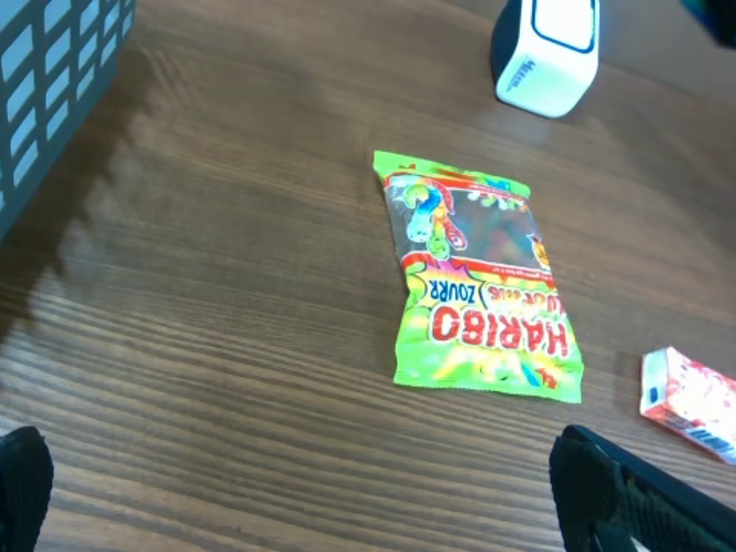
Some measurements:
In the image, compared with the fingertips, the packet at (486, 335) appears higher.
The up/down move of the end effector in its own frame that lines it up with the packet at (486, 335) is 10.1 centimeters down.
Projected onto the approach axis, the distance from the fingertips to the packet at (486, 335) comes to 19.8 centimeters.
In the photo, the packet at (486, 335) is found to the right of the gripper.
